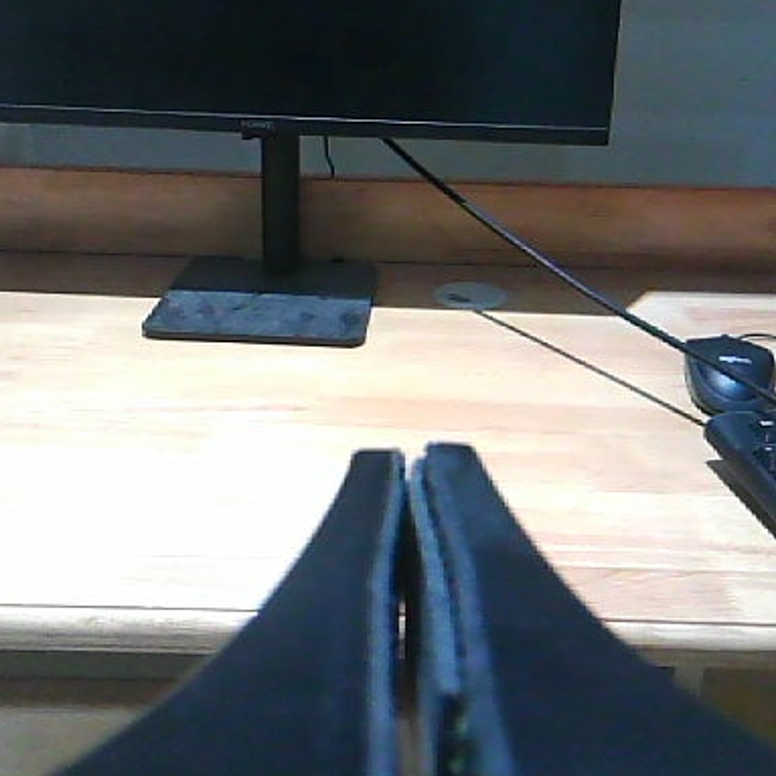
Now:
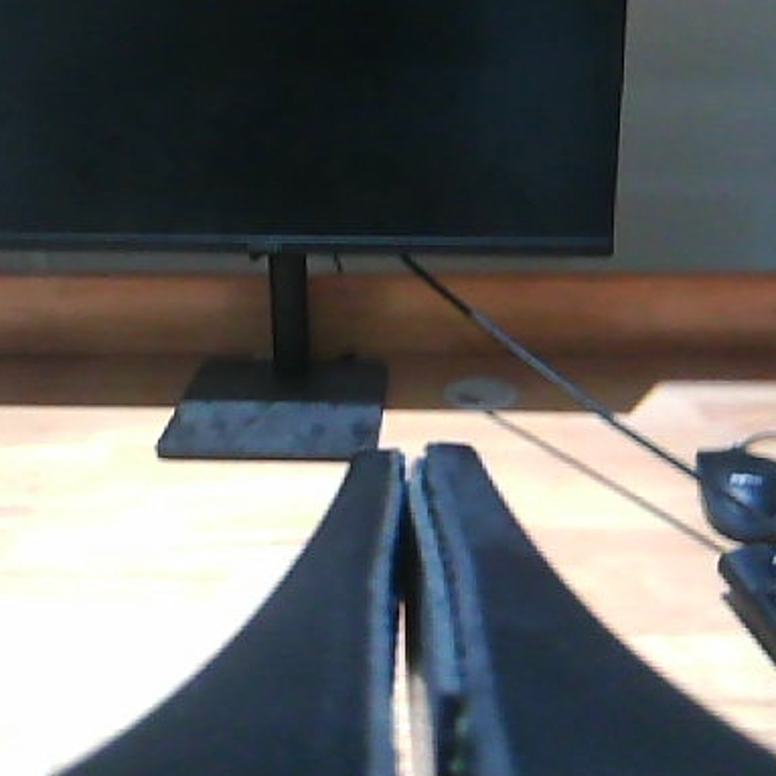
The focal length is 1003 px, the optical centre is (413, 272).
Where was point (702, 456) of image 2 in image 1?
[690, 343]
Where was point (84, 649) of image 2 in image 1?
[65, 489]
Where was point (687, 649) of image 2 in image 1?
[672, 505]
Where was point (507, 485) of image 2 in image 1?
[495, 369]
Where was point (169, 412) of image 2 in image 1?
[156, 299]
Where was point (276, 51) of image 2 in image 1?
out of view
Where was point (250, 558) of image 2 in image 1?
[235, 420]
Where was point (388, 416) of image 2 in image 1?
[376, 311]
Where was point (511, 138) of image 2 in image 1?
[510, 21]
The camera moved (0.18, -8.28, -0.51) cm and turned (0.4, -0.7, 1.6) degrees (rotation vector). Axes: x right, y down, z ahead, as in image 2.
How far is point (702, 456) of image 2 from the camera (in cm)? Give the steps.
Same point in image 1: (690, 343)
Lens distortion: small
Corrected for the turn = (690, 343) rotated by (-0.4, 0.7, -1.6) degrees = (705, 342)
Disparity in y = 342 - 456 = -114 px
Pixels from centre = 342 - 272 = 70 px
Depth = (focal length * move down - pixels from centre * move ahead) / disparity = (1003 * (-8.28) - 70 * (-0.51)) / (-114) = (-8304.84 - (-35.7)) / (-114) = -8269.14 / (-114) = 72.5 cm
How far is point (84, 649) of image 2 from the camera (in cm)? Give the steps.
Same point in image 1: (65, 489)
Lens distortion: small
Corrected for the turn = (65, 489) rotated by (-0.4, 0.7, -1.6) degrees = (84, 505)
Disparity in y = 505 - 649 = -144 px
Pixels from centre = 505 - 272 = 233 px
Depth = (focal length * move down - pixels from centre * move ahead) / disparity = (1003 * (-8.28) - 233 * (-0.51)) / (-144) = (-8304.84 - (-118.83)) / (-144) = -8186.01 / (-144) = 56.8 cm
